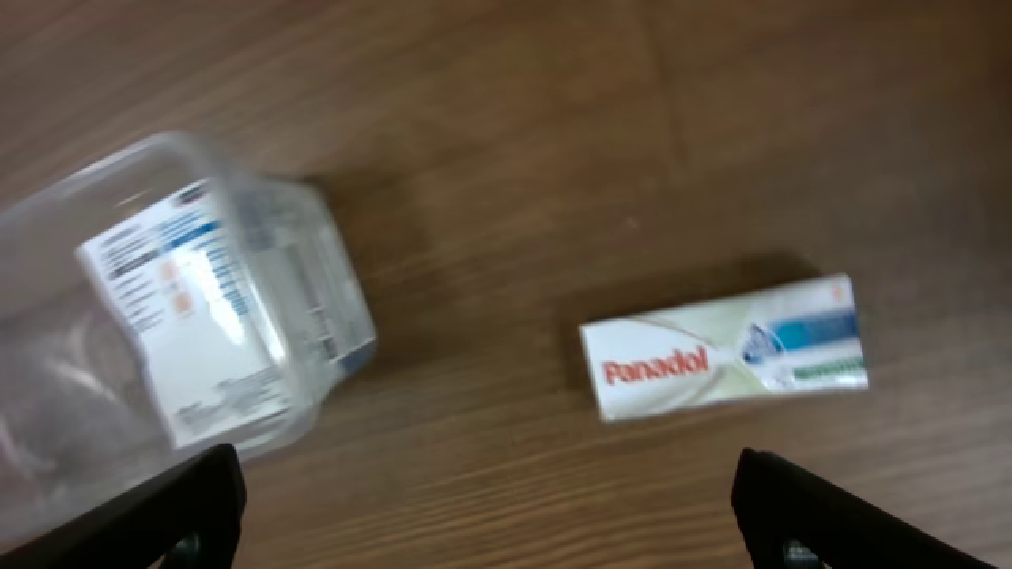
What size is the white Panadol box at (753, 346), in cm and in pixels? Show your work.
Actual size ≈ 12.1 cm
Opposite edges: (589, 373), (859, 330)
Apparent size = √((859 - 589)² + (373 - 330)²) = 273 px
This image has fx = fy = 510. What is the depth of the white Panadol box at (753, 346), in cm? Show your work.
Distance from the camera = focal length × actual size / apparent size = 510 × 12.1 / 273 = 22.6 cm
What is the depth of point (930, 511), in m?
0.25
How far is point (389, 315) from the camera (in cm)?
29.3
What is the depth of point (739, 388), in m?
0.23
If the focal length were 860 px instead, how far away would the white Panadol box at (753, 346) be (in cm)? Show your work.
Distance from the camera = focal length × actual size / apparent size = 860 × 12.1 / 273 = 38.1 cm
